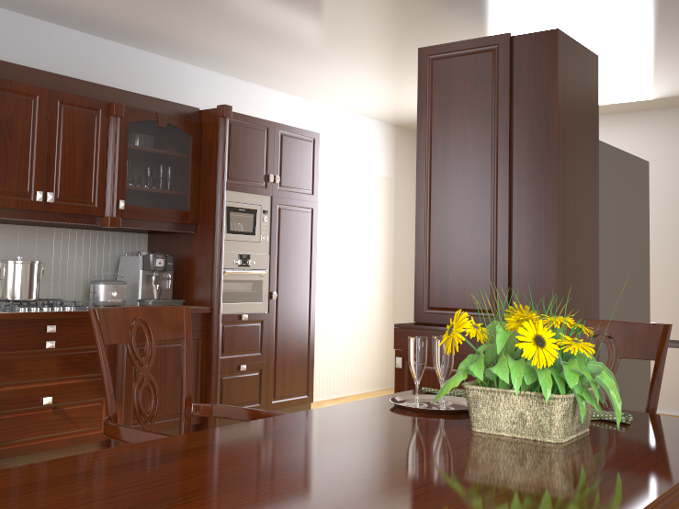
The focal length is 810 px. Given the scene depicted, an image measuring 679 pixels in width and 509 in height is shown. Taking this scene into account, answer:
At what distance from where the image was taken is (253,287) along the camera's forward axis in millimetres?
5197

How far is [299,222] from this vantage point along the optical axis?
558 cm

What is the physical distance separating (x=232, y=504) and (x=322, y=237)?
5.76 m

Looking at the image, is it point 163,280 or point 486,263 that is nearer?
point 486,263

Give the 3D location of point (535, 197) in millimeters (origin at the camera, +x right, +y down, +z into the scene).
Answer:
(902, -263, 3780)

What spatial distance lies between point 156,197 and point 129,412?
48.1 inches

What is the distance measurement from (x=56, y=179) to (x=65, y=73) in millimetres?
896

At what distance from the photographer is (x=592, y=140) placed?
4099 mm

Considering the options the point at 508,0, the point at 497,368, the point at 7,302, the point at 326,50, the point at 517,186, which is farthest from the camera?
the point at 326,50

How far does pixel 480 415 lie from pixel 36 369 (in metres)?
2.97

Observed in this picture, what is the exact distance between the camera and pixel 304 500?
1.03m

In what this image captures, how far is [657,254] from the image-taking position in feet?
22.0

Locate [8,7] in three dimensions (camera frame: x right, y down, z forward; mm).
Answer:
(-1818, -1354, 4330)

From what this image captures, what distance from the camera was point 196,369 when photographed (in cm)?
479

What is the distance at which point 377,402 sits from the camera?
1.81 meters

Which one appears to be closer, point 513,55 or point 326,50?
point 513,55

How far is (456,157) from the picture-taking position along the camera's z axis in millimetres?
3997

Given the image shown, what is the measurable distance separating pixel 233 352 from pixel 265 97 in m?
2.11

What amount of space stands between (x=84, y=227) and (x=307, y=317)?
1753 mm

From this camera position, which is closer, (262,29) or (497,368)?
(497,368)

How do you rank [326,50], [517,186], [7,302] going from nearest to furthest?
[517,186] → [7,302] → [326,50]

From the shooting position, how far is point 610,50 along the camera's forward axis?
4.99m

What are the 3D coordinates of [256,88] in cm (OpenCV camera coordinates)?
(-63, -125, 607)
